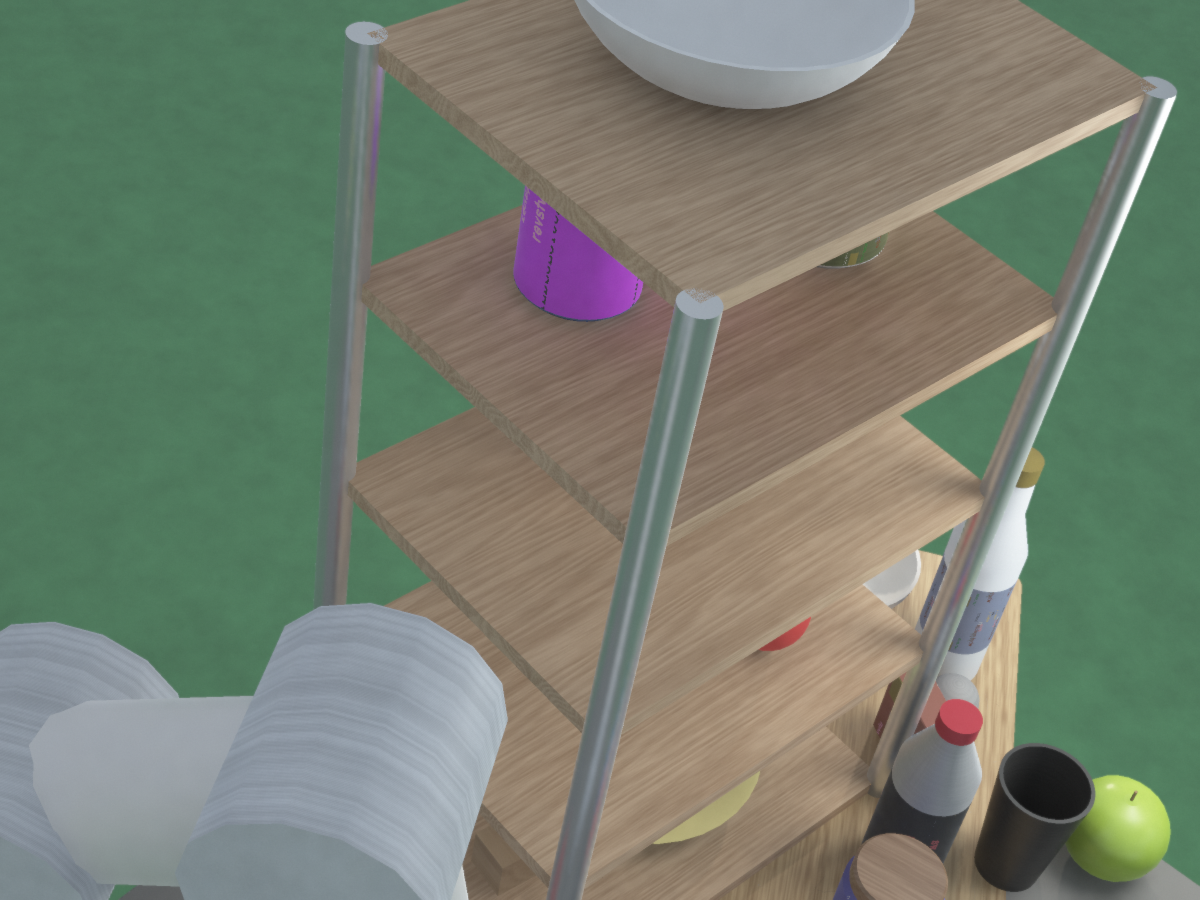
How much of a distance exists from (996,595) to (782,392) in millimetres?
500

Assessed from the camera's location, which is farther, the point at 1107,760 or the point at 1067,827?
the point at 1107,760

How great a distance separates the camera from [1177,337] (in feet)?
10.483

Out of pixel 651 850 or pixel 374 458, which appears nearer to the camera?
pixel 374 458

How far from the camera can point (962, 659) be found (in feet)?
5.032

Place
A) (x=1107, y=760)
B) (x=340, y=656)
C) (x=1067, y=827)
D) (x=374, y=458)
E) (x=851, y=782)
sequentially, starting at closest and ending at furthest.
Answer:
(x=340, y=656) → (x=374, y=458) → (x=1067, y=827) → (x=851, y=782) → (x=1107, y=760)

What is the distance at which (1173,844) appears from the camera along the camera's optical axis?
95.58 inches

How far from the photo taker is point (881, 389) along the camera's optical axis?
1064mm

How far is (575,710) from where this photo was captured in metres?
1.070

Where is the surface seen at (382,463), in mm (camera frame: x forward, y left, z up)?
(1189, 135, -8)

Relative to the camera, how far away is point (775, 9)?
1.021 meters

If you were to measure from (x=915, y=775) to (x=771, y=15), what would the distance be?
0.557m

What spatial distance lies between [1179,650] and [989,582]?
1.321 m

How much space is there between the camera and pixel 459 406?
2827 mm

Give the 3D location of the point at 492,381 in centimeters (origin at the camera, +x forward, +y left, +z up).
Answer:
(102.4, 5.8, 3.7)

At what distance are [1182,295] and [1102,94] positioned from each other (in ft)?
7.800

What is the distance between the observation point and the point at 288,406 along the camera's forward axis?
2.776 m
